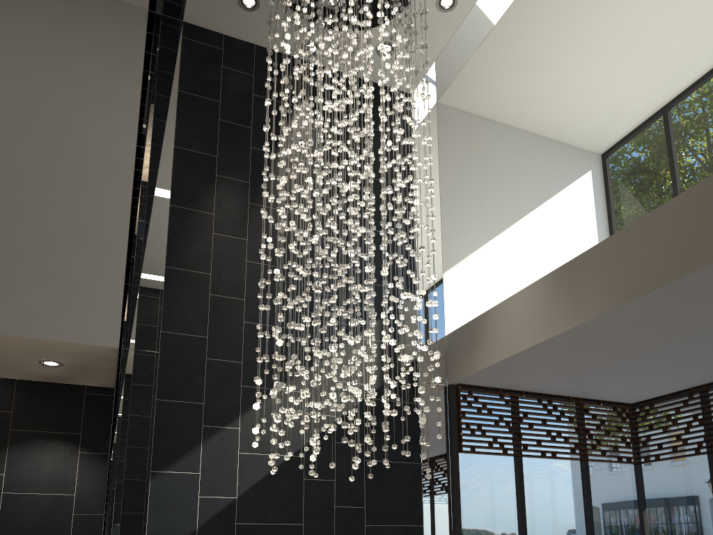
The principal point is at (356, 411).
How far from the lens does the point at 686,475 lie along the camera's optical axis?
19.4 ft

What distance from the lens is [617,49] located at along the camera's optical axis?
575cm

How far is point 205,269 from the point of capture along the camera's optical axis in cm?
503

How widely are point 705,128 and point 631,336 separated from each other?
125 inches

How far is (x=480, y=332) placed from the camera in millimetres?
5288

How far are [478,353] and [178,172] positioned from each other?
9.87 feet

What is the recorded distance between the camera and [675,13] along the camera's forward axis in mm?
5363

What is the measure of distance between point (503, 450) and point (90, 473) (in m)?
3.88

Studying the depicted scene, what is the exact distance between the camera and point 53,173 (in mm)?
4705

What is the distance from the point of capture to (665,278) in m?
3.54

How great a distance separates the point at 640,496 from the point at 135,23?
6.63 m

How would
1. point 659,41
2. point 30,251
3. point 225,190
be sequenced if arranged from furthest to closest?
point 659,41 > point 225,190 > point 30,251

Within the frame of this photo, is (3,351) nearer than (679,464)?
Yes

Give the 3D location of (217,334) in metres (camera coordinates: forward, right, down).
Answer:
(4.96, -1.15, -0.64)

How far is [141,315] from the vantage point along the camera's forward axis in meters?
4.75

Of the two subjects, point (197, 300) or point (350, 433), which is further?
point (197, 300)

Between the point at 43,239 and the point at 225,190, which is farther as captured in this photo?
the point at 225,190

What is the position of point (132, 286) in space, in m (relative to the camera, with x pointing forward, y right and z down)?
(4.76, -1.78, -0.99)

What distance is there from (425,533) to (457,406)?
1218 millimetres

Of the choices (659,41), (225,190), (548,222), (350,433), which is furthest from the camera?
(548,222)

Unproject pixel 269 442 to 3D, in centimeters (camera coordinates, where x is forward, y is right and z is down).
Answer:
(494, -72, 25)

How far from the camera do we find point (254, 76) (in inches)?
220

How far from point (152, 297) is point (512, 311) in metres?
2.90
